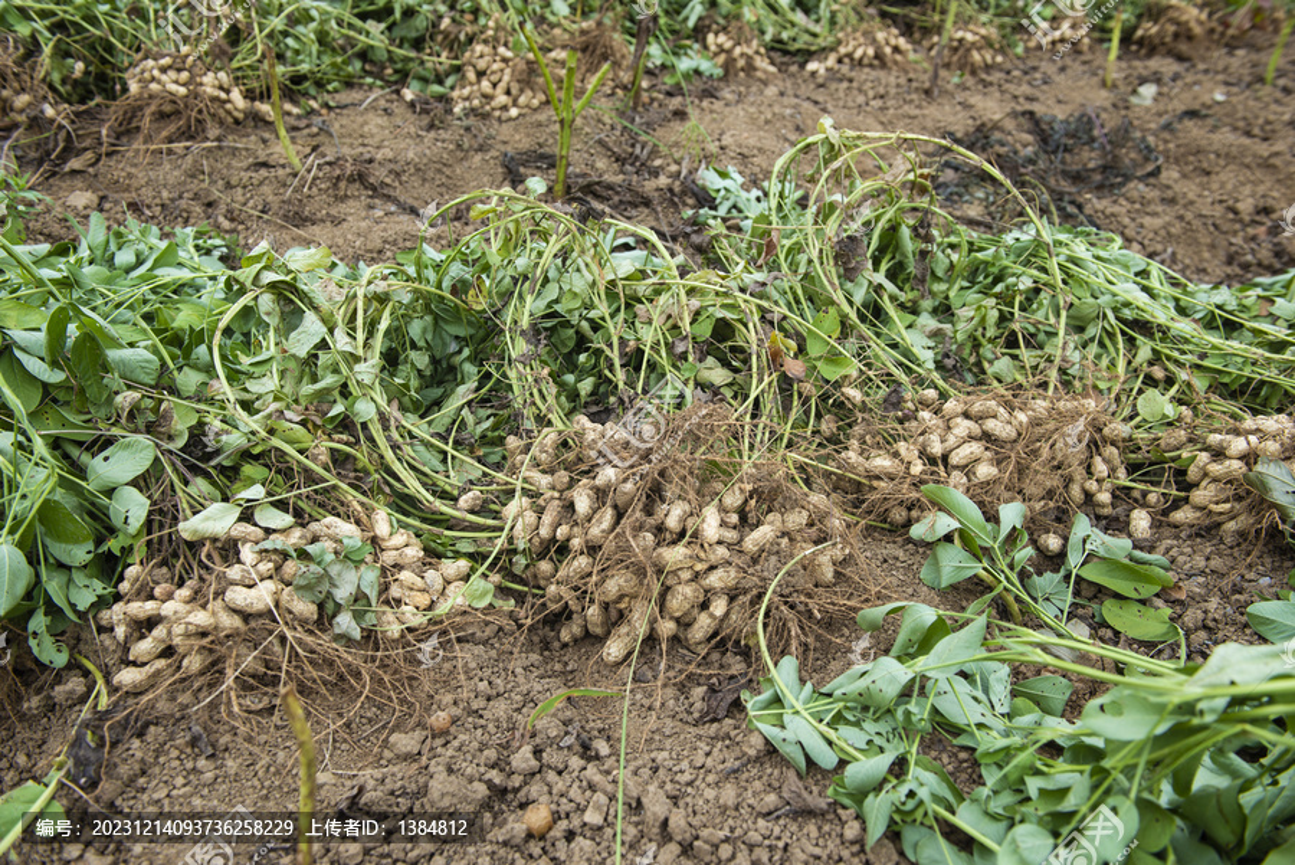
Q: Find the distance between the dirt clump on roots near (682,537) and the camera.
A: about 0.596m
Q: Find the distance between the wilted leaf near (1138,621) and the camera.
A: about 0.616m
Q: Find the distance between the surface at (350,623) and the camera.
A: about 0.578m
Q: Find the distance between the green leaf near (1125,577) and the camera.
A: about 0.628m
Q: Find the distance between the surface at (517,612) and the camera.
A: about 0.618m
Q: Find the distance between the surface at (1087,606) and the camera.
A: about 0.640m
